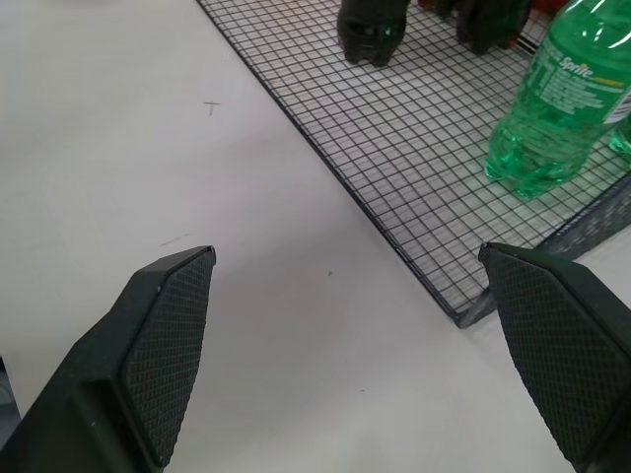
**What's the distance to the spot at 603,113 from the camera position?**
21.2 cm.

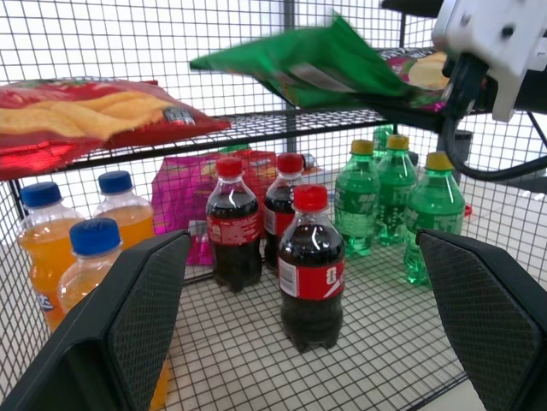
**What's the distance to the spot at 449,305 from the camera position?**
8.7 cm.

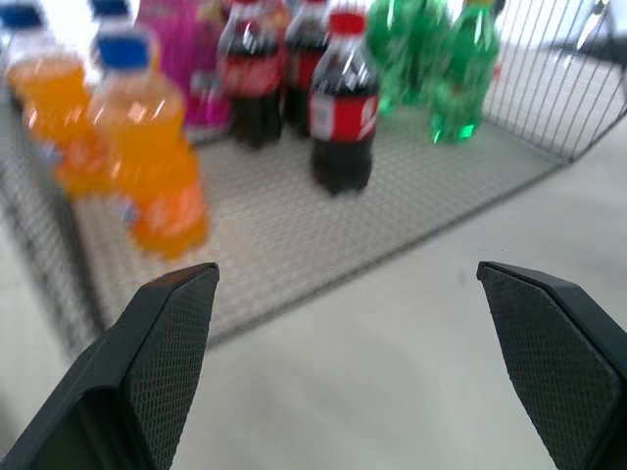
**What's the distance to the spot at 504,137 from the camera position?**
46.5 cm.

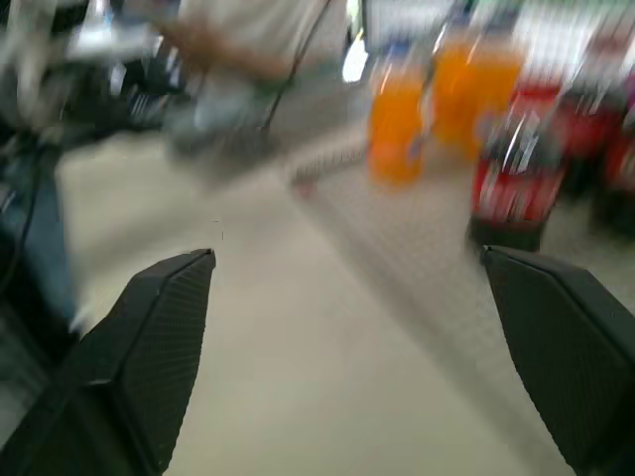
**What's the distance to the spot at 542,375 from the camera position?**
7.7 cm.

